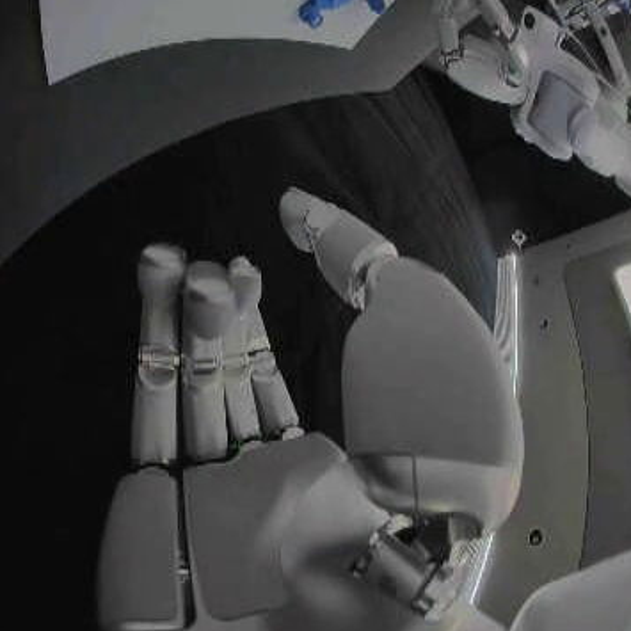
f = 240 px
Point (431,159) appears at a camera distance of 1621mm.
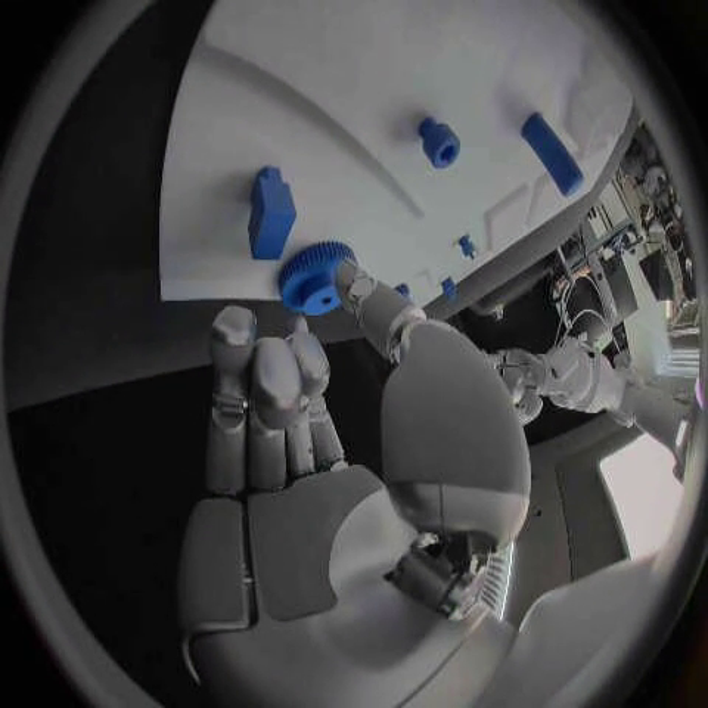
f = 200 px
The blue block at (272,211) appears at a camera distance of 57mm.
